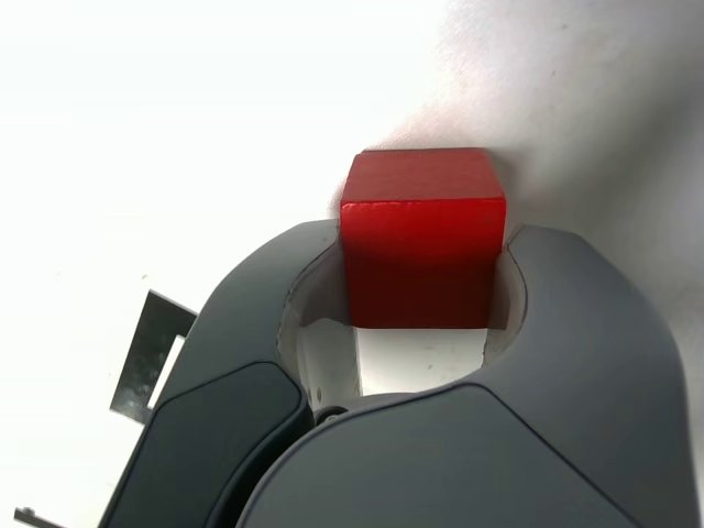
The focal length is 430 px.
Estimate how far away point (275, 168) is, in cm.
15.0
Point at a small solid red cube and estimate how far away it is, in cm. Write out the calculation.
Position in the image: (421, 211)
Edge pixels: (341, 238), (502, 238)
Size in the image = 502 - 341 = 161 px
True size: about 3.9 cm
Distance = focal length * true size / size in the image = 430 * 3.9 / 161 = 10.4 cm
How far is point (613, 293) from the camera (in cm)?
7.9
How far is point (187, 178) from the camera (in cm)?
15.7
